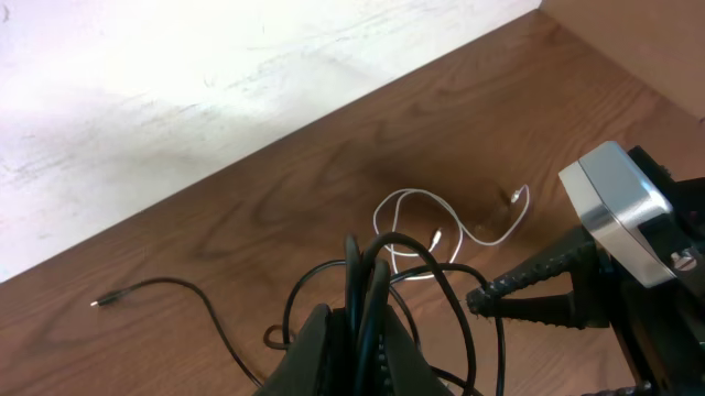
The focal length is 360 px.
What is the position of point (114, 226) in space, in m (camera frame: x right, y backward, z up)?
(-0.337, -0.496, -0.039)

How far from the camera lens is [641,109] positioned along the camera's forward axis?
69.7 cm

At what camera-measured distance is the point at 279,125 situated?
1.853 ft

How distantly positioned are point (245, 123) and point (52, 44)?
0.238 m

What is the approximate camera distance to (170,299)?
17.94 inches

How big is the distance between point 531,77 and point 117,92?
2.316 feet

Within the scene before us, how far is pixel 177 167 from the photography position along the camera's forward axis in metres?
0.492

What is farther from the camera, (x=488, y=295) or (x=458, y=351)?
(x=458, y=351)

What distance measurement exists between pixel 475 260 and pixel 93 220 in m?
0.524

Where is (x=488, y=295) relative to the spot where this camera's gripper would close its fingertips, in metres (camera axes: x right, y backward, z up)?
(0.080, -0.116, -0.024)

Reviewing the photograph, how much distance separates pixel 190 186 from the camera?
53.4 centimetres

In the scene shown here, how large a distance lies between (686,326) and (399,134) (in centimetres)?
50.5

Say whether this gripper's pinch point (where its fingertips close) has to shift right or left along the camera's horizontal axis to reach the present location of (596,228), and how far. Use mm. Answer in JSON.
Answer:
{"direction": "right", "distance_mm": 82}

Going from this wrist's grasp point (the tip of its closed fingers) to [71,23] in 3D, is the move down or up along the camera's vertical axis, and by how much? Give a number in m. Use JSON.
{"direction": "up", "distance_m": 0.178}

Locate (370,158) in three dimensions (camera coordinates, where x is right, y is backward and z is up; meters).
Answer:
(0.026, -0.585, 0.065)

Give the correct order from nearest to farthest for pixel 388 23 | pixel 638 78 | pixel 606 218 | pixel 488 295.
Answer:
pixel 606 218 → pixel 488 295 → pixel 388 23 → pixel 638 78

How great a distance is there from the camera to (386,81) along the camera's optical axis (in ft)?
2.179

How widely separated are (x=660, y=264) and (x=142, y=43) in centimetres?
41.3

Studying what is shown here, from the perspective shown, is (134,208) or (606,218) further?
(134,208)

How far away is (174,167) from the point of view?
1.604 ft

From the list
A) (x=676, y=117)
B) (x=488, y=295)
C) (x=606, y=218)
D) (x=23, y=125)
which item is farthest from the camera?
(x=676, y=117)

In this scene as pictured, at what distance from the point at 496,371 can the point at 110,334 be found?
0.477 m

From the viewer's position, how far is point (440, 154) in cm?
60.2

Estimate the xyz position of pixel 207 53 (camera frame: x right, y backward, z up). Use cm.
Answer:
(-16.2, -39.0, 16.0)

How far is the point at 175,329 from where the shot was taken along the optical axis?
0.439 metres

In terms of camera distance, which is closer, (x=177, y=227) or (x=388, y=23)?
(x=177, y=227)

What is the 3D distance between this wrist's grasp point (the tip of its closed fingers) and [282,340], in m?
0.388
